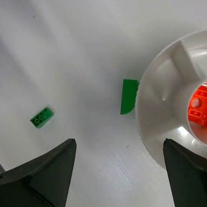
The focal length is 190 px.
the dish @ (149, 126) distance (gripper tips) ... 2.1 inches
